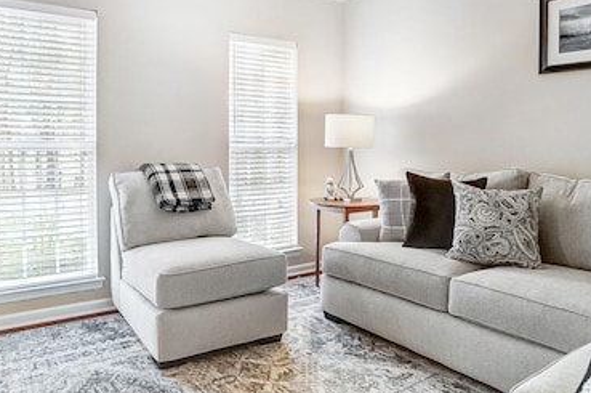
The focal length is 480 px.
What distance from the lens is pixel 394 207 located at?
11.0 ft

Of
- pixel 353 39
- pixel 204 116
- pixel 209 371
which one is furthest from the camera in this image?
pixel 353 39

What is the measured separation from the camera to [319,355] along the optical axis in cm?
282

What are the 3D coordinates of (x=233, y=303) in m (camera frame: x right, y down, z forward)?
(-0.37, 0.61, 2.79)

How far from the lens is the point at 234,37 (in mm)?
3950

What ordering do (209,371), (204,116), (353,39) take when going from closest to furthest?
(209,371)
(204,116)
(353,39)

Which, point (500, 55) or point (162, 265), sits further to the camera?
point (500, 55)

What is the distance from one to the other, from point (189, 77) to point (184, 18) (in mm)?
473

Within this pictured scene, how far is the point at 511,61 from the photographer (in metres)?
3.34

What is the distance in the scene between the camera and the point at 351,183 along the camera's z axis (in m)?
4.59

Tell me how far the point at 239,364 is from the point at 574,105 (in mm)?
2583

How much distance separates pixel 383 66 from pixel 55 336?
335 cm

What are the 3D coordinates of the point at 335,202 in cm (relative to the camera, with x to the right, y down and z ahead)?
(33, 4, 406)

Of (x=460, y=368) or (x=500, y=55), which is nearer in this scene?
(x=460, y=368)

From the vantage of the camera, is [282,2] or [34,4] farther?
[282,2]

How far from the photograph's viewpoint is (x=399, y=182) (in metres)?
3.47

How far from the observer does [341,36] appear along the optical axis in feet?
15.3

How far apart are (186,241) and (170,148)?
2.93 feet

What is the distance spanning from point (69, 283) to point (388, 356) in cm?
218

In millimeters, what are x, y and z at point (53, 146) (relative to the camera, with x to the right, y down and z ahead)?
(-1664, -345, 3169)

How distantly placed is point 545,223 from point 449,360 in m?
0.97

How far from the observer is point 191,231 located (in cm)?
329

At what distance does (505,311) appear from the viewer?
7.63 ft
